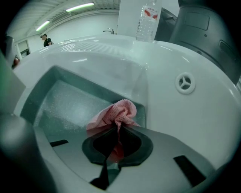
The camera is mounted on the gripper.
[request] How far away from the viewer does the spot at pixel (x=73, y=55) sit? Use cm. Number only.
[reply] 9.8
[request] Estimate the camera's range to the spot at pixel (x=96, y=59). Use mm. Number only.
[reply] 113
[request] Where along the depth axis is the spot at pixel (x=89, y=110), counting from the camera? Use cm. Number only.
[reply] 9.6
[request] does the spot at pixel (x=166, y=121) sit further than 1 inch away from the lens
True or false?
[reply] True
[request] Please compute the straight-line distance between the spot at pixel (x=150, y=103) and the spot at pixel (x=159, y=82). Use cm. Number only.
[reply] 4.3
